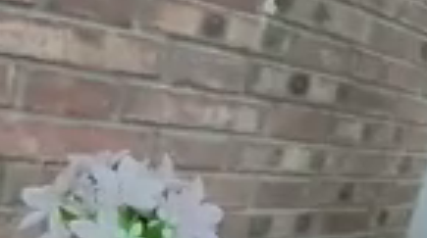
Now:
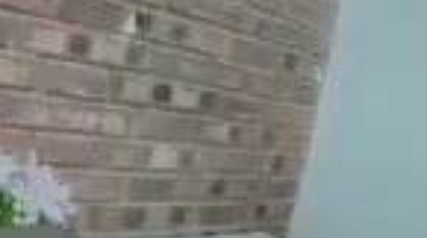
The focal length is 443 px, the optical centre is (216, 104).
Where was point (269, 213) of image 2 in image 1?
[390, 219]
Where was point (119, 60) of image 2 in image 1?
[256, 45]
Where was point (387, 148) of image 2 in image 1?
out of view
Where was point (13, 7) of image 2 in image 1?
out of view
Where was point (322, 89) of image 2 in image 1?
out of view
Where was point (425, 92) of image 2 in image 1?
out of view
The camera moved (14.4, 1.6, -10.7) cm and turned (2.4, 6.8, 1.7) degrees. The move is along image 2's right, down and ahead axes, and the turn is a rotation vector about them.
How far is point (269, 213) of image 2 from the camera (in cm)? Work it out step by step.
Same point in image 1: (390, 219)
Lens distortion: too large to triangulate
Estimated depth ~ 103.9 cm
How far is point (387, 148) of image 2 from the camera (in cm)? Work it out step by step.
Same point in image 1: out of view, so can't triangulate
Estimated depth ~ 92.9 cm
